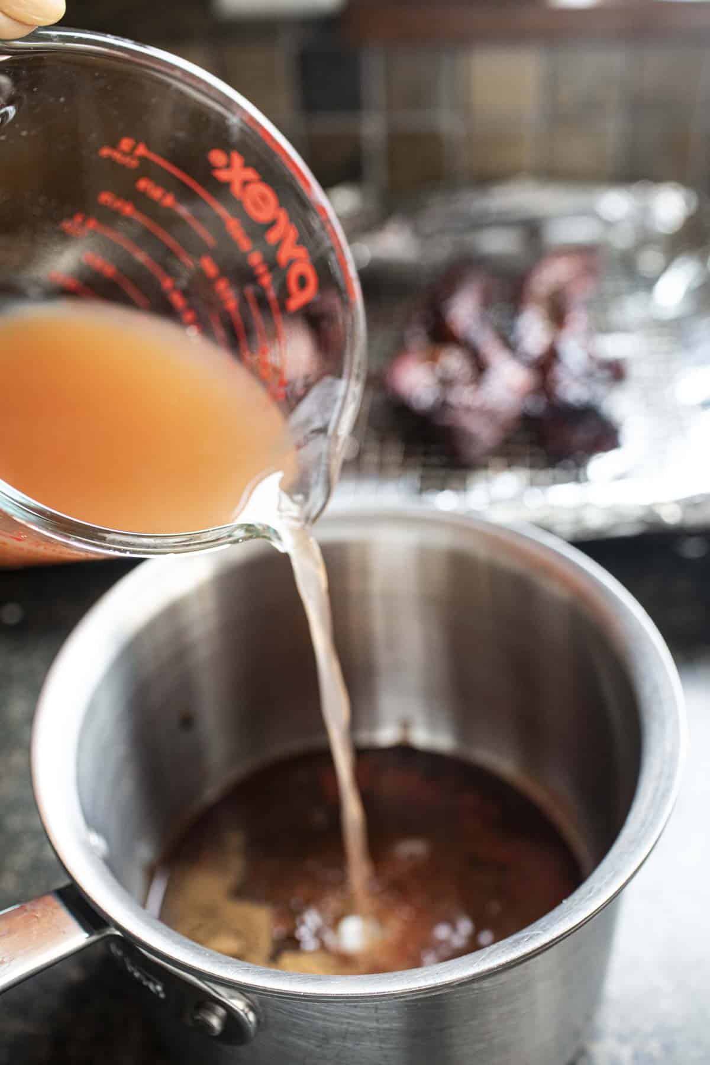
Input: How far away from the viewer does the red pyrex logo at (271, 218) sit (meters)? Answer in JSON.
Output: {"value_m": 0.462}
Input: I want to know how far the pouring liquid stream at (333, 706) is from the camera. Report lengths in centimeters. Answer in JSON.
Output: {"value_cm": 48.5}
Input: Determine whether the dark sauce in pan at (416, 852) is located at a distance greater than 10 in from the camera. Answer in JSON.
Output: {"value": true}
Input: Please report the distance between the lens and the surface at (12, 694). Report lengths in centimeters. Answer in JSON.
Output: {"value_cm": 57.3}
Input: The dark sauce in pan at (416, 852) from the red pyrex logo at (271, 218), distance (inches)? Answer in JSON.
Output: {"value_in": 8.2}
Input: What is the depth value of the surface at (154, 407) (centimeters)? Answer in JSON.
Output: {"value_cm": 47.3}
